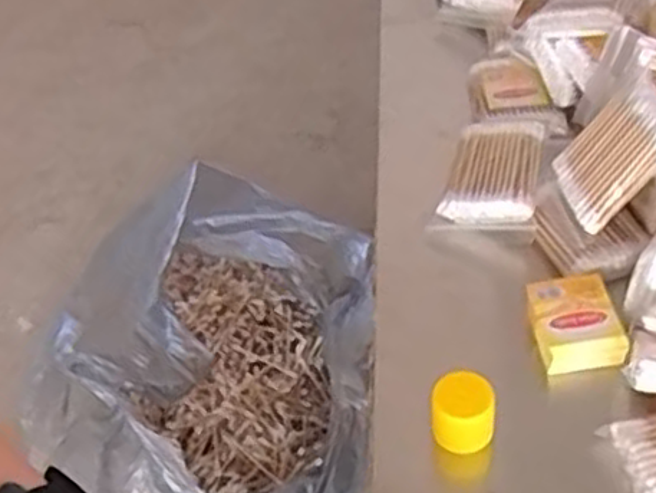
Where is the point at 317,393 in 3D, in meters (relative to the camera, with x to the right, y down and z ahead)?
(-0.010, 0.148, 0.915)

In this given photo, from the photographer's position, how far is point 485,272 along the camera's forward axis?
21.09 inches

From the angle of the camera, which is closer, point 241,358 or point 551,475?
point 551,475

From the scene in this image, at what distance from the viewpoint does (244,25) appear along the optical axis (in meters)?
1.661

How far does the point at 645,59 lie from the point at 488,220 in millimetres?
129

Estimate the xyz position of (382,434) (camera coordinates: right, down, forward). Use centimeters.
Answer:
(2.7, 9.4, 45.2)

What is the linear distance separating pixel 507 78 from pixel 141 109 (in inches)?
38.19

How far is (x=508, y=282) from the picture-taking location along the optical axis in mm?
531

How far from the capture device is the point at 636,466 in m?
0.408

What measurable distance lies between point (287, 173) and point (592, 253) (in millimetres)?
885

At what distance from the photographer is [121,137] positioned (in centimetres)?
143.1

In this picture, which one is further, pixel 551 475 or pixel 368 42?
pixel 368 42

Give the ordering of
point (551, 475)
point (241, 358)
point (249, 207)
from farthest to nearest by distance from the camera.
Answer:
point (249, 207)
point (241, 358)
point (551, 475)

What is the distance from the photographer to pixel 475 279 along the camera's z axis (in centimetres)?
52.8

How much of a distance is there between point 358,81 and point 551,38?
2.742ft

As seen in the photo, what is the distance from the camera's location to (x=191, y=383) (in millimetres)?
835

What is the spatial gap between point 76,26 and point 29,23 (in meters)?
0.126

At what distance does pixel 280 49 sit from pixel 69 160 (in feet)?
1.355

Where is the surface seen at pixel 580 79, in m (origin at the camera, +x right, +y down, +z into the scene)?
(0.160, -0.105, 0.575)

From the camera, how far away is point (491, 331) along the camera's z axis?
0.495 m

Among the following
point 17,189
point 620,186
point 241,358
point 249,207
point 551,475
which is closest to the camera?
point 551,475

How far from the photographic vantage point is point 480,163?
55.6 cm

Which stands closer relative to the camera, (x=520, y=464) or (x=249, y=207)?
(x=520, y=464)
